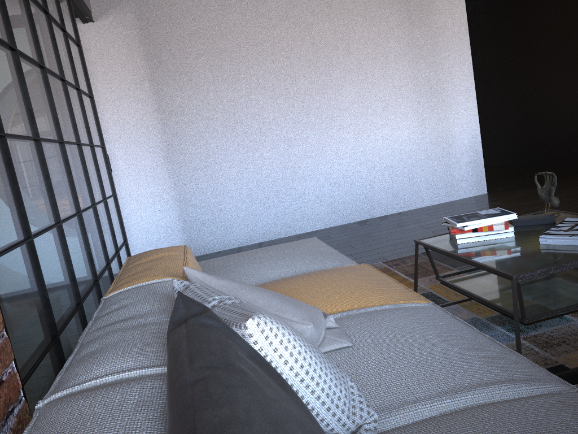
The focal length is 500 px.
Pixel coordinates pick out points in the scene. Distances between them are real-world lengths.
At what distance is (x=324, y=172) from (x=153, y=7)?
7.54 ft

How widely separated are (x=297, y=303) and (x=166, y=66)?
4056 millimetres

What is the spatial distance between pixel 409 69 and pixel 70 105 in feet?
11.8

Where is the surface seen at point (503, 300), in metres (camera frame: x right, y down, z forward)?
(0.88, 0.33, 2.06)

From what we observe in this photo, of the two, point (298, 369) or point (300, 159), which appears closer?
point (298, 369)

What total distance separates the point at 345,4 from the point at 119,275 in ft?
13.8

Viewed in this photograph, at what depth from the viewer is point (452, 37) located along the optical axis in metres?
5.36

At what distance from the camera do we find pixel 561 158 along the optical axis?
6530 mm

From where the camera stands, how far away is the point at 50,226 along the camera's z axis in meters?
2.08

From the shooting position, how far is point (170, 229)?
502 centimetres

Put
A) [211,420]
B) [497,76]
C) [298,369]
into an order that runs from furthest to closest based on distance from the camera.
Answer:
[497,76] > [298,369] > [211,420]

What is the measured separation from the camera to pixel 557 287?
209cm

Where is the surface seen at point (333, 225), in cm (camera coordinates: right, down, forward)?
(47, 5, 535)

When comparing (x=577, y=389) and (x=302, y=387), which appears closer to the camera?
(x=302, y=387)

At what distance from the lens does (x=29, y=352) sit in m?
1.59

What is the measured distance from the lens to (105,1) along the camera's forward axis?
465cm

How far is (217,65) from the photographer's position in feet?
16.1

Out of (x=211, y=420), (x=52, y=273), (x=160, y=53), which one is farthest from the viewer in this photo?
(x=160, y=53)

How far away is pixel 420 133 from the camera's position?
17.8 feet

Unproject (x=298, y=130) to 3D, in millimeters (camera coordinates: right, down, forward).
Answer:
(96, -926, 5155)

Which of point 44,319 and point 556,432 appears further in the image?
point 44,319

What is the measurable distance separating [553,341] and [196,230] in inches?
144

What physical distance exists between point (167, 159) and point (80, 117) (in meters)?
1.73
